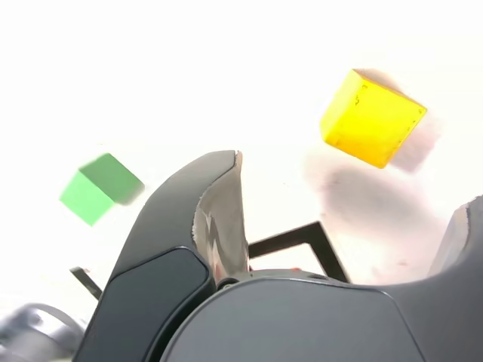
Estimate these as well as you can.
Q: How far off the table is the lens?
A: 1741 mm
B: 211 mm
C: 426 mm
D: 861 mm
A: B: 211 mm
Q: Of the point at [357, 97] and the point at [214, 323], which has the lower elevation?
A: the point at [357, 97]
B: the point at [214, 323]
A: A: the point at [357, 97]
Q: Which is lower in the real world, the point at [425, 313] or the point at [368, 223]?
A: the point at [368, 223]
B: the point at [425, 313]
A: A: the point at [368, 223]
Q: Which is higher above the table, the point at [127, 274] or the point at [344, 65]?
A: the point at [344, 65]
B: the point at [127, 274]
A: B: the point at [127, 274]
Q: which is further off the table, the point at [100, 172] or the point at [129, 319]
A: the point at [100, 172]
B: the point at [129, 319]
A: B: the point at [129, 319]
